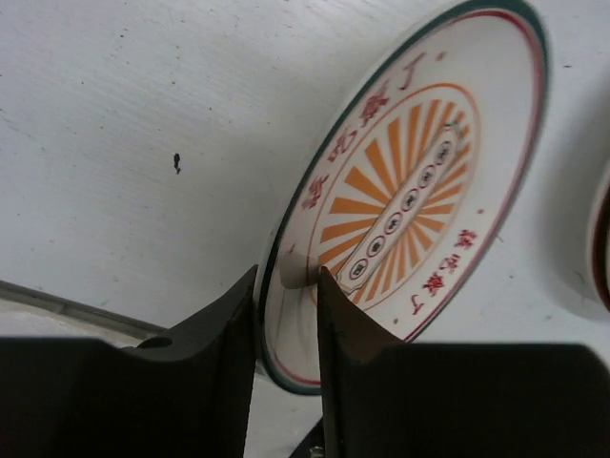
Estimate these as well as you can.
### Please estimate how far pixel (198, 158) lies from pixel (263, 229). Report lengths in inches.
2 in

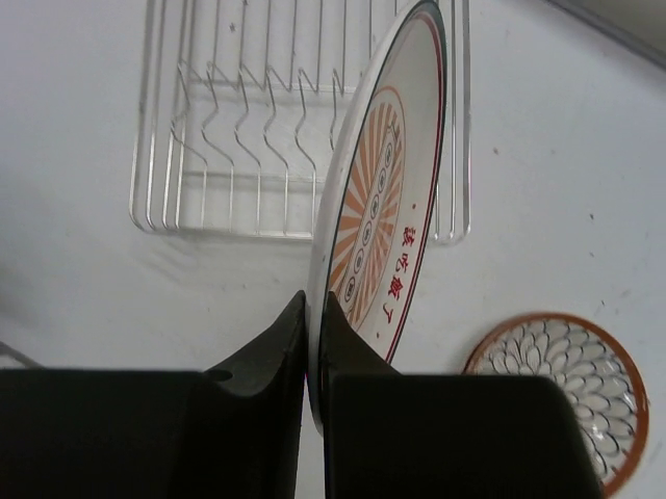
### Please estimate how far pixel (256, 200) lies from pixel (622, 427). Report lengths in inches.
19 in

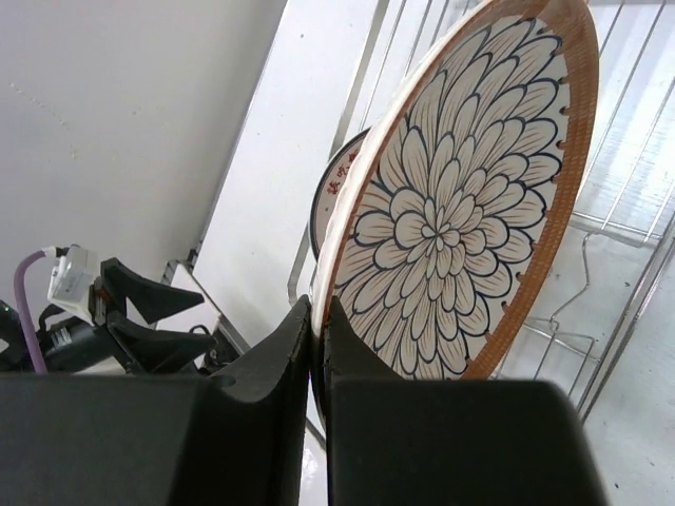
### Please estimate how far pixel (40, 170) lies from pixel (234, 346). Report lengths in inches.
16 in

